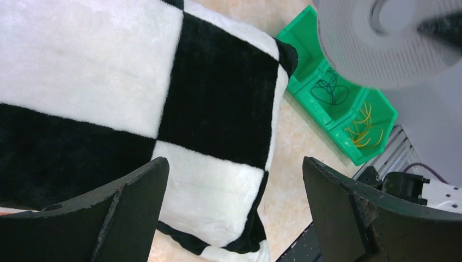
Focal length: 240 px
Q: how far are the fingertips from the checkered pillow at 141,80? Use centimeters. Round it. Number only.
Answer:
14
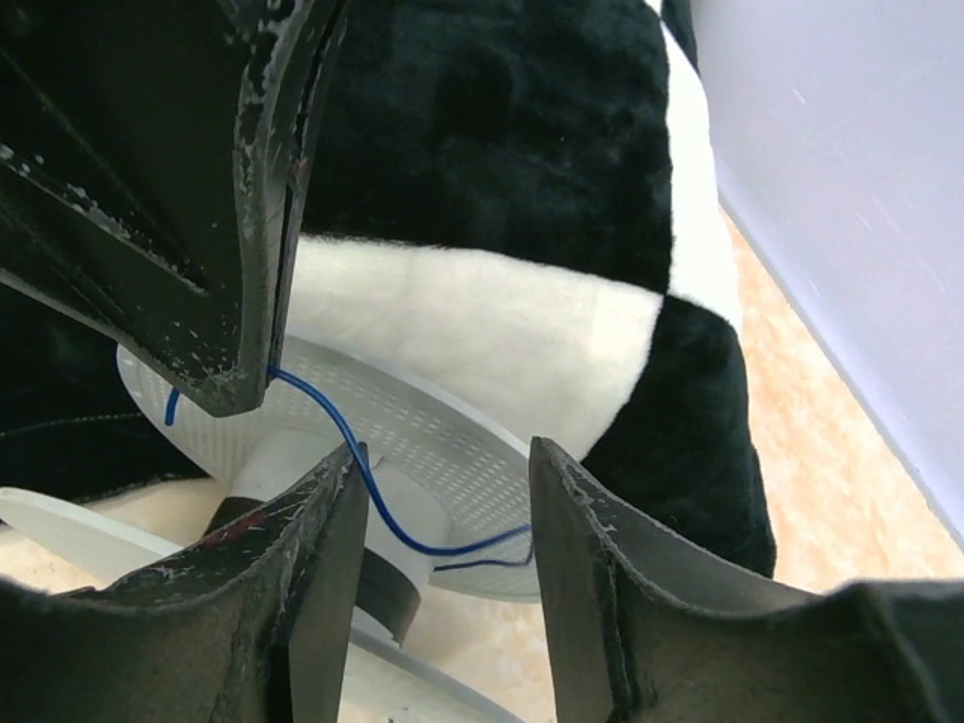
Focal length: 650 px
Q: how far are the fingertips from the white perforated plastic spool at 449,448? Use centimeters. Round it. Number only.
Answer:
5
